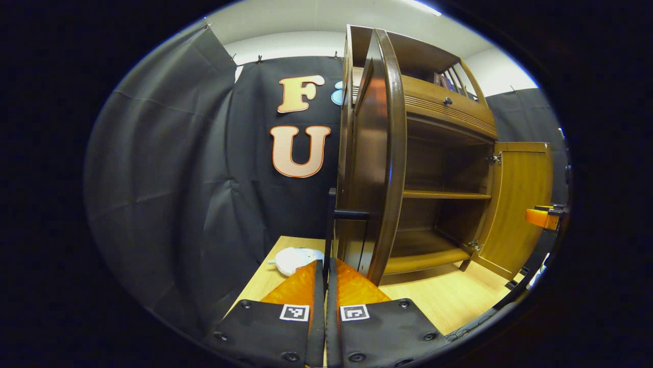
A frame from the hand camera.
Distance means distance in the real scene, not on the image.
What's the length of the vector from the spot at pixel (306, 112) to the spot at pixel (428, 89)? 66.6 cm
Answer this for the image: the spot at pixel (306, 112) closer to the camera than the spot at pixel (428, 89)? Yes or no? no
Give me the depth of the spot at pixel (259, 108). 83.3 cm
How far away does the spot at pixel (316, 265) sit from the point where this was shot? 12.6 cm
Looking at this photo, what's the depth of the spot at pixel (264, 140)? 86.1 cm
